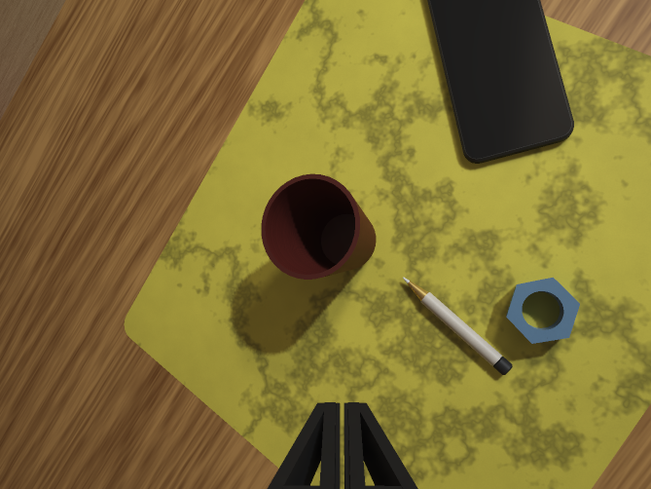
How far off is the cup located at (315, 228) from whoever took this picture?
36.8 cm.
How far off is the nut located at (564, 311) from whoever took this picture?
30.1 cm.
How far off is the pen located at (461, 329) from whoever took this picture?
33.1 cm.
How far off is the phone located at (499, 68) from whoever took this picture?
34.2 cm.
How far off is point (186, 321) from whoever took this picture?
41.7 cm.
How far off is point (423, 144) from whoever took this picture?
36.3 cm.
